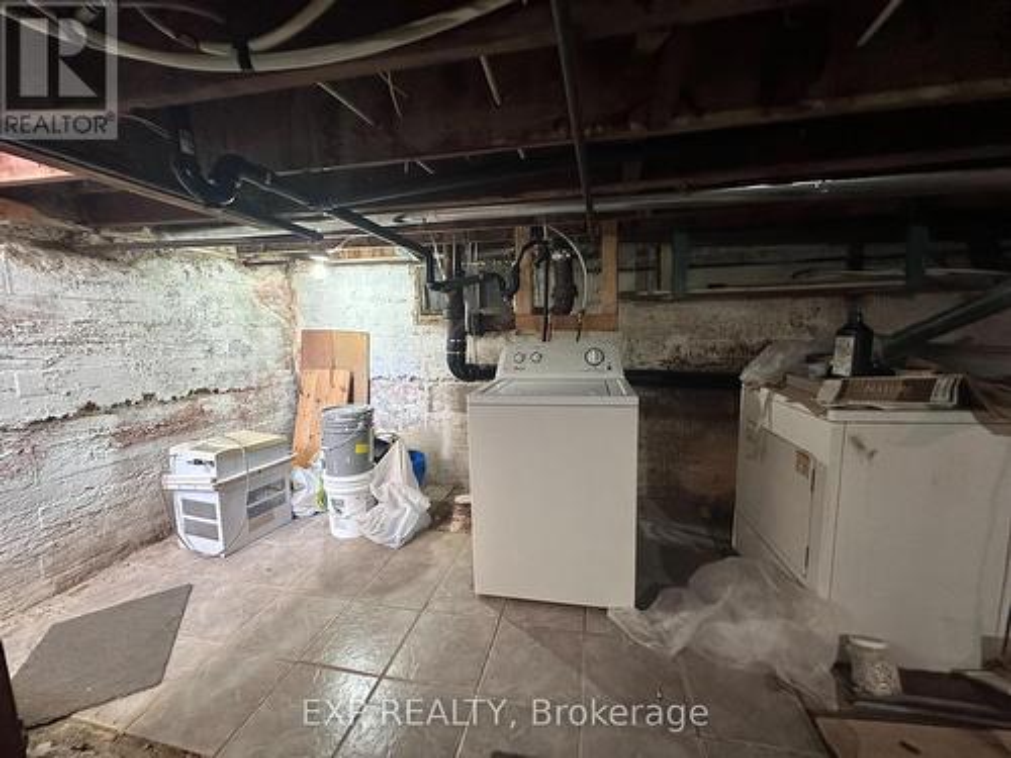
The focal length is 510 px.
Question: Not the pixel distance, the real one: how far is pixel 823,593 from the black rubber floor mat located at 100,657? (in cm) Number only.
Answer: 251

Question: The washing machine lid located at 555,391 from the white plastic bag located at 745,625, distance? (in cm) Number only.
Answer: 109

Question: The black rubber floor mat is less than 77 cm from camera, true? Answer yes or no.
Answer: No.

Question: Give me the range from the camera to the washing machine lid. (in cm) Number only.
Answer: 216

Question: Tell me the distance from the viewpoint to the white plastic bag located at 745,625. (in cm) Number only.
Answer: 181

Question: Guess how far pixel 967,21 is from the lens. (in cm) Number only.
Answer: 115

